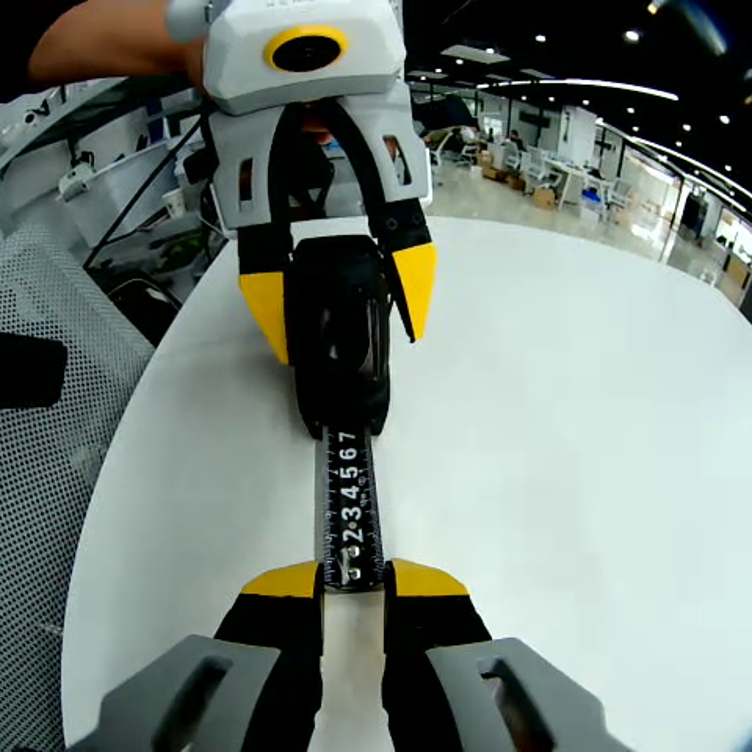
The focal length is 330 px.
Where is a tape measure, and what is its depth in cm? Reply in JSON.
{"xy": [353, 536], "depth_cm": 12.4}
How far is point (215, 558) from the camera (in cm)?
13.1
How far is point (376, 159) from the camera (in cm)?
11.7
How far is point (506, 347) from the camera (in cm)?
22.2
